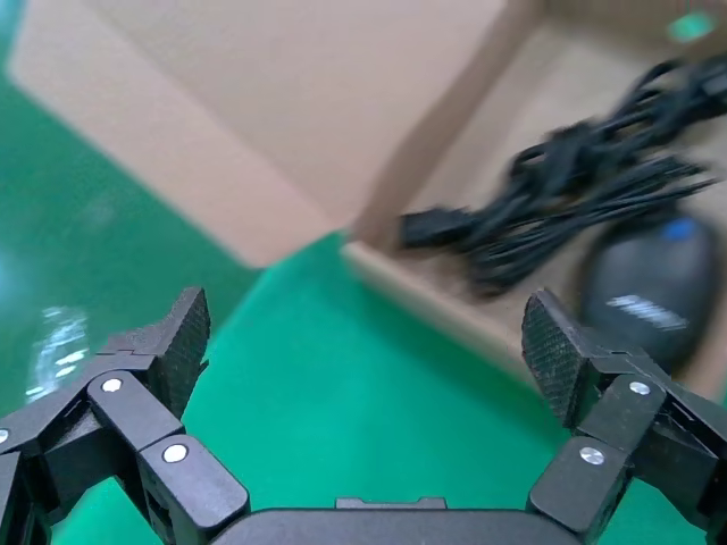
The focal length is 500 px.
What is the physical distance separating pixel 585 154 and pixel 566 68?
8.0 cm

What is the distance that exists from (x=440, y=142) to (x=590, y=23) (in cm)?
12.9

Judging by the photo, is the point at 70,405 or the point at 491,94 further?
the point at 491,94

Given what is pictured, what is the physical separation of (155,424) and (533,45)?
32.7 centimetres

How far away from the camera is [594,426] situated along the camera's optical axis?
0.304 ft

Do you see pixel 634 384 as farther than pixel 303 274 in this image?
No

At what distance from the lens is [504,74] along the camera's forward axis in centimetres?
31.8

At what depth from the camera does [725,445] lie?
95mm

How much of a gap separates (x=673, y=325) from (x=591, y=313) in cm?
3.4

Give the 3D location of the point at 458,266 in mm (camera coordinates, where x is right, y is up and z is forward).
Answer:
(55, 4, 294)

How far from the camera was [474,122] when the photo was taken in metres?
0.314

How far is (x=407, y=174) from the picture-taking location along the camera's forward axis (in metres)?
0.281

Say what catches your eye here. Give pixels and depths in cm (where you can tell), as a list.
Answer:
- mouse [649,295]: 24.0 cm
- cable [581,169]

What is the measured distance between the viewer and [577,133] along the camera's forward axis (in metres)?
0.279

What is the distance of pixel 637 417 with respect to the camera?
0.315ft

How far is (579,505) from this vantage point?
0.244 ft

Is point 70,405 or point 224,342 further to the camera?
point 224,342

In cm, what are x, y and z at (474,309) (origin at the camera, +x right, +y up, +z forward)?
(6.3, -2.1, 28.8)
